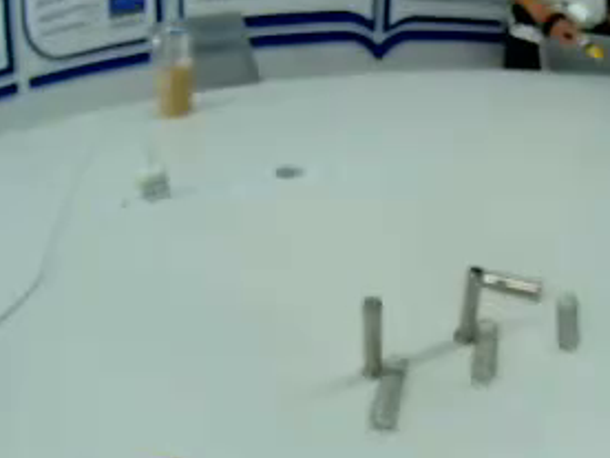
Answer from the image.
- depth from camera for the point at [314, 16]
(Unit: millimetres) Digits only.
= 2150
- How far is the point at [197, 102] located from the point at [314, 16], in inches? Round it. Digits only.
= 55
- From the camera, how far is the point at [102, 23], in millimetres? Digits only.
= 1887
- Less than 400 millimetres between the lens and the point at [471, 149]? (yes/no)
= no
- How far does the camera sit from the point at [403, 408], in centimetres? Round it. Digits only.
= 27
